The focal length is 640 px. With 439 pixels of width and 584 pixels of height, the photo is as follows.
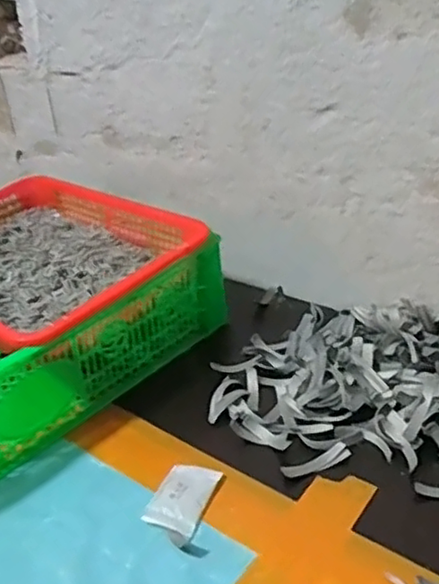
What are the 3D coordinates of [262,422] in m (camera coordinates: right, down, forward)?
(0.036, 0.109, 0.533)

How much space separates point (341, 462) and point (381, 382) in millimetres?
97

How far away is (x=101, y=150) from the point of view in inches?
32.60

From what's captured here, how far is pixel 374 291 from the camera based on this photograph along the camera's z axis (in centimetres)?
66.4

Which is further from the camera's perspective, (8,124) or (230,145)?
(8,124)

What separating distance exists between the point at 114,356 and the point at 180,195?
0.956ft

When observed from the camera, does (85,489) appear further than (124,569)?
Yes

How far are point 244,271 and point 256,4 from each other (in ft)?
0.93

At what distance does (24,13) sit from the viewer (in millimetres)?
788

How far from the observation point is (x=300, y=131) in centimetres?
63.9

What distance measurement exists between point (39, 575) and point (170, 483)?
0.12 metres

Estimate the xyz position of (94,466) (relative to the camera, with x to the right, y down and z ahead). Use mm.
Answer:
(-101, 141, 504)

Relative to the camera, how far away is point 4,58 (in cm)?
88.2

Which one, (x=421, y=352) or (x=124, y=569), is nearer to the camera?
(x=124, y=569)

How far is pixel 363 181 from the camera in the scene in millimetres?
621

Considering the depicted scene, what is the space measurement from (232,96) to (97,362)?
11.93 inches

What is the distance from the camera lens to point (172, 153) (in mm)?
753

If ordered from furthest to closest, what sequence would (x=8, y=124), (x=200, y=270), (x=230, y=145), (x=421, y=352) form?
(x=8, y=124), (x=230, y=145), (x=200, y=270), (x=421, y=352)

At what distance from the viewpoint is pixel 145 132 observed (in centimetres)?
76.1

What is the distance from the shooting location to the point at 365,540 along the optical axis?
0.44 meters

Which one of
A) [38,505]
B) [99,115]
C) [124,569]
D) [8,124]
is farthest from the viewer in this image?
[8,124]

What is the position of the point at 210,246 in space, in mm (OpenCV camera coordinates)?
(-10, -43, 630)

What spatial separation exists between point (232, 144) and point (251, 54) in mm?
95
